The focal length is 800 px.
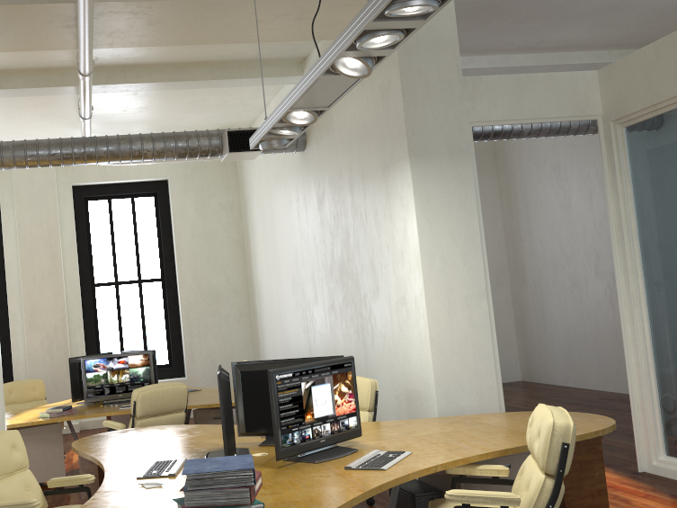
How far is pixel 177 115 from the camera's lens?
10.9 meters

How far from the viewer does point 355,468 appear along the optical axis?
429cm

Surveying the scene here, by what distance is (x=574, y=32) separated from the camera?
31.6 feet

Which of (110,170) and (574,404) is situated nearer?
(574,404)

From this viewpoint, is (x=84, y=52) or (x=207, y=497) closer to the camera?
(x=207, y=497)

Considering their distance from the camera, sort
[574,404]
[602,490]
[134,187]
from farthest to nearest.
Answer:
1. [134,187]
2. [574,404]
3. [602,490]

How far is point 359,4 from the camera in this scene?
6.91 meters

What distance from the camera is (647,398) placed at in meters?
7.06

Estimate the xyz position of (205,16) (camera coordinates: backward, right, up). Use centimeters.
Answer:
(-667, -112, 200)

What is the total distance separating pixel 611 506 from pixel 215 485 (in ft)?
12.4

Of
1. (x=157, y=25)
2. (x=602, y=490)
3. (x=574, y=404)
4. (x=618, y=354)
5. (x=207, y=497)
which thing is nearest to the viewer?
(x=207, y=497)

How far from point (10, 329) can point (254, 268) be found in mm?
4000

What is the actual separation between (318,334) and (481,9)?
13.0 ft

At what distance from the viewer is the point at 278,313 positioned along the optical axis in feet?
37.3

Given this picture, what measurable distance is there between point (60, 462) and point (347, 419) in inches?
172

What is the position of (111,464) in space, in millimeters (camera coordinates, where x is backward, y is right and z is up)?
(-4908, -1442, -1344)

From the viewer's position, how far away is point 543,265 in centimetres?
1366

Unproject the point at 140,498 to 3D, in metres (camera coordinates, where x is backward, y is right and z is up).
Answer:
(-3.90, -0.99, -1.24)

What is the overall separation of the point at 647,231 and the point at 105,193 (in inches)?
339

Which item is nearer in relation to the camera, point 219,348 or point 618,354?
point 618,354

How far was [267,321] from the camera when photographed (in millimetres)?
12050

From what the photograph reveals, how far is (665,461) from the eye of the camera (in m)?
6.91

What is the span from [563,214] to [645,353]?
6235 mm
